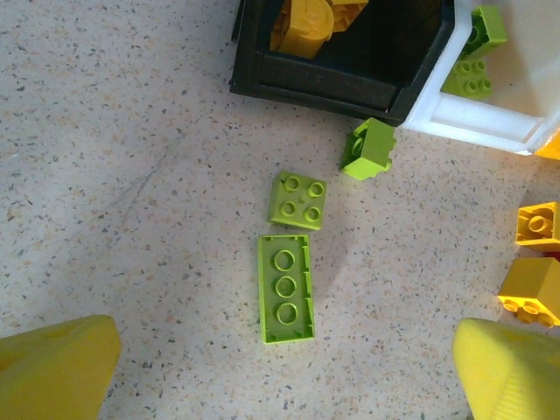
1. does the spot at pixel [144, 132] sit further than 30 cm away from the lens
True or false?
False.
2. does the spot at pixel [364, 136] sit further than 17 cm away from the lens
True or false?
True.
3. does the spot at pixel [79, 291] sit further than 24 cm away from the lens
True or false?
False.
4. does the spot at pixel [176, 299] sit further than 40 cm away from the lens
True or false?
False.
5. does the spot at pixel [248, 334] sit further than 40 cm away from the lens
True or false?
False.
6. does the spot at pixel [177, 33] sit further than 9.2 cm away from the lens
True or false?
True.
